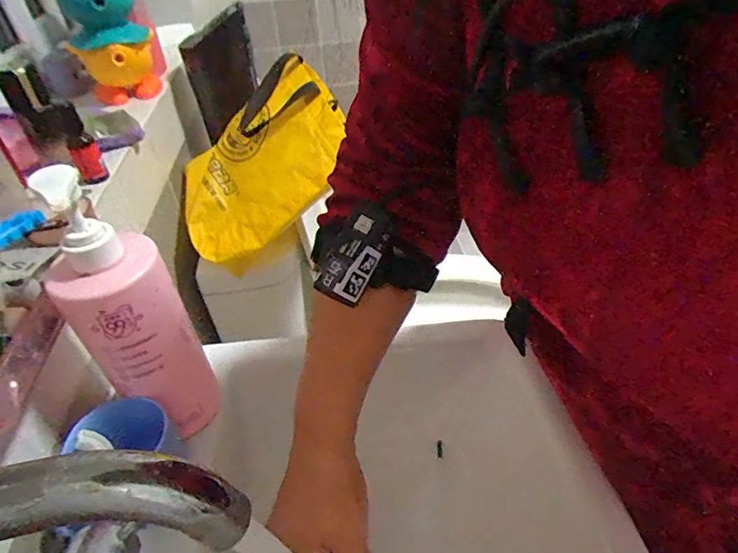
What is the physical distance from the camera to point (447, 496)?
0.47 metres

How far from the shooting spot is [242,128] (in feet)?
2.14

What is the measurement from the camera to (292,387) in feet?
1.79

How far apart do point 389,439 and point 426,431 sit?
0.132ft

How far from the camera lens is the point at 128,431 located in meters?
0.39

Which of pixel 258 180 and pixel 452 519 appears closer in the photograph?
pixel 452 519

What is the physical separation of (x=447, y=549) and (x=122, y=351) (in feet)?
1.12

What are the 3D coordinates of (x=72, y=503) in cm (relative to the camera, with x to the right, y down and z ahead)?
(-10.1, 7.8, 16.0)

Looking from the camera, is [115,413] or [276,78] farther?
[276,78]

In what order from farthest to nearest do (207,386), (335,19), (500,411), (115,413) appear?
(335,19)
(500,411)
(207,386)
(115,413)

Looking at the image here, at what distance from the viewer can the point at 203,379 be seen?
42.5 centimetres

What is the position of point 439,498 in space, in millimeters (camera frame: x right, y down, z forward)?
(71, 222, 468)

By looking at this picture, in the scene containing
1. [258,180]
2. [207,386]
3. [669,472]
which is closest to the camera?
[669,472]

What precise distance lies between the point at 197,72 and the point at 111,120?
0.26 meters

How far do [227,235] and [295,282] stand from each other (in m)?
0.14

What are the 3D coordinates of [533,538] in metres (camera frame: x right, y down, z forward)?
(0.149, 0.238, 0.423)

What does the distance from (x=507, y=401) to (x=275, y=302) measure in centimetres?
40.8

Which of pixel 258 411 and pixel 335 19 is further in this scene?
pixel 335 19

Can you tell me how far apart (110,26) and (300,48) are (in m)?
0.98

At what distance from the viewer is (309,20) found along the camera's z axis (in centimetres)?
153.9

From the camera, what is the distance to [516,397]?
1.622 feet

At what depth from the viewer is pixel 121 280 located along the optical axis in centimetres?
33.4

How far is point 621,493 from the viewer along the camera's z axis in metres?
0.38
